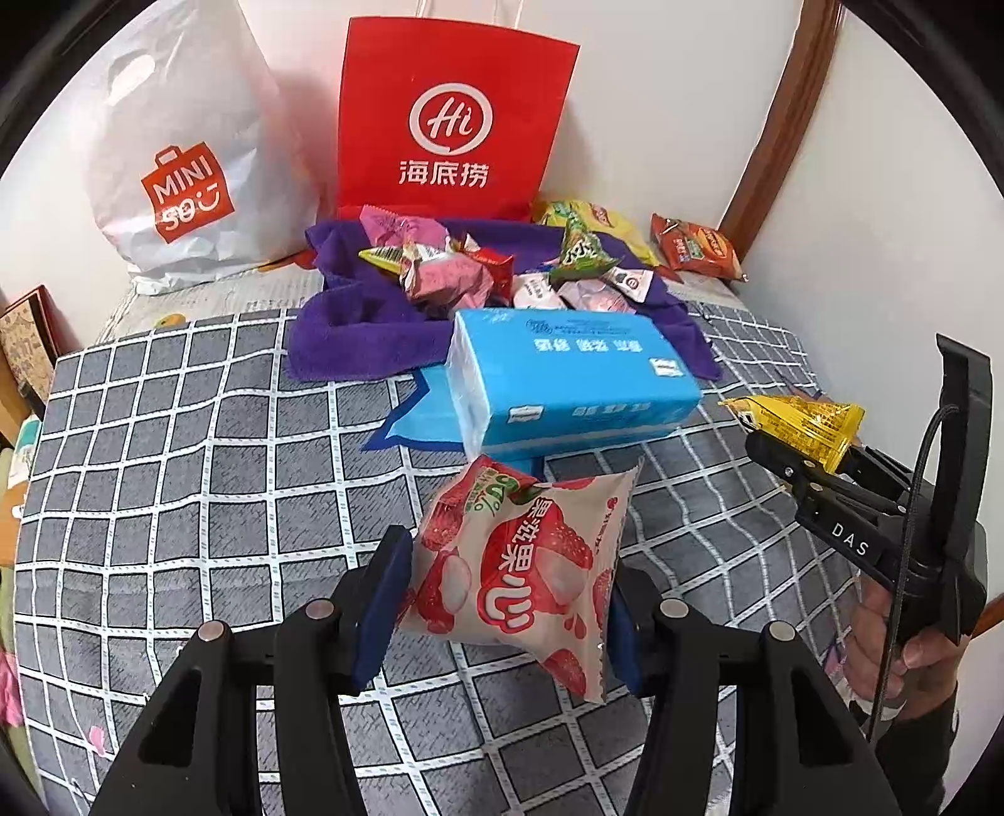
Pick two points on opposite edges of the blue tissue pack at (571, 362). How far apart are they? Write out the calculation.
Actual size ≈ 9.4 cm
Endpoints: (569, 310), (576, 450)
Size in the image = √((576 - 569)² + (450 - 310)²) = 140 px
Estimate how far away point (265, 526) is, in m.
0.18
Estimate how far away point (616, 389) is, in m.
0.22
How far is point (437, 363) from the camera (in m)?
0.28
